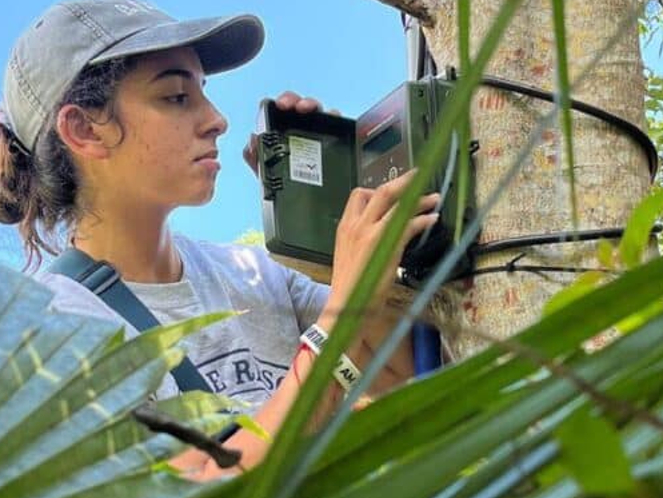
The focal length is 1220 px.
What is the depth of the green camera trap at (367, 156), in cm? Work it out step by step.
Opposite edges: (410, 81), (410, 286)
Physical span ≈ 21.4 cm
Span in pixels = 286 - 81 = 205 px
Distance from the camera = focal length × physical span / span in pixels = 1220 × 21.4 / 205 = 127.4 cm
